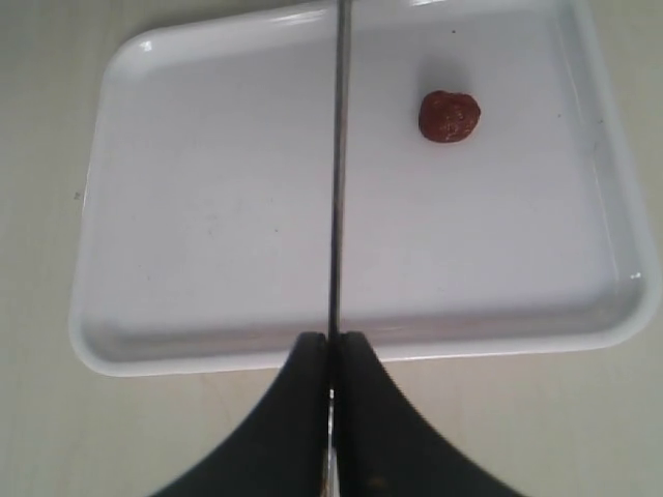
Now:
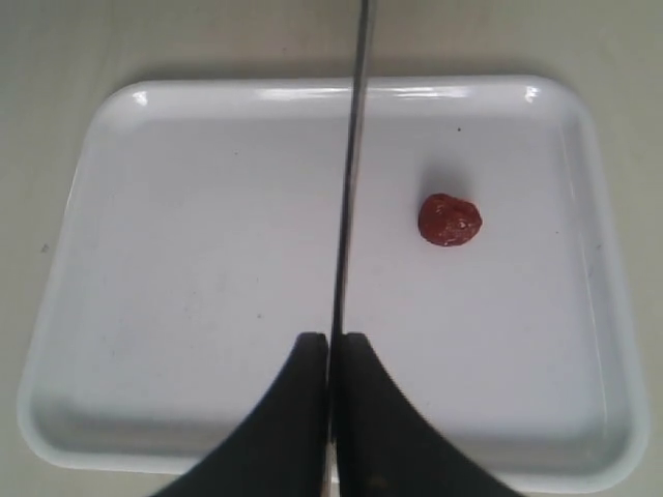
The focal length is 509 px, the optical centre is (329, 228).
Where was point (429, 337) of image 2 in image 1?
[438, 227]
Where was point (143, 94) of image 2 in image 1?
[149, 43]
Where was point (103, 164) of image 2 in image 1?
[119, 112]
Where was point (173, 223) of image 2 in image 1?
[189, 157]
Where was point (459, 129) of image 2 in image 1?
[453, 31]
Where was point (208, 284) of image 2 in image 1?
[227, 207]
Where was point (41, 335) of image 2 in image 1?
[84, 268]
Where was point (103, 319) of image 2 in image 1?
[136, 249]
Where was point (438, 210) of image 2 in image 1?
[436, 106]
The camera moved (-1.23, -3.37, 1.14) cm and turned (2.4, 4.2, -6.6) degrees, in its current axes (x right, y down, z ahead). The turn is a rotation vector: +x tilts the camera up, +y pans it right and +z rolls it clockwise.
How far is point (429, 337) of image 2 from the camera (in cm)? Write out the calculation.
Match in image 1: (438, 227)
Lens distortion: small
Without the rotation = (438, 227) rotated by (-2.4, -4.2, 6.6) degrees = (398, 258)
Shift in y = 258 - 337 = -79 px
Pixels from centre = 258 - 228 = 30 px
Depth = (focal length × move down - pixels from centre × move ahead) / shift = (509 × (-3.37) - 30 × 1.14) / (-79) = (-1715.33 - 34.2) / (-79) = -1749.53 / (-79) = 22.1 cm
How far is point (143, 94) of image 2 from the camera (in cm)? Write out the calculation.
Match in image 1: (149, 43)
Lens distortion: small
Without the rotation = (149, 43) rotated by (-2.4, -4.2, 6.6) degrees = (131, 40)
Shift in y = 40 - 94 = -54 px
Pixels from centre = 40 - 228 = -188 px
Depth = (focal length × move down - pixels from centre × move ahead) / shift = (509 × (-3.37) - (-188) × 1.14) / (-54) = (-1715.33 - (-214.32)) / (-54) = -1501.01 / (-54) = 27.8 cm
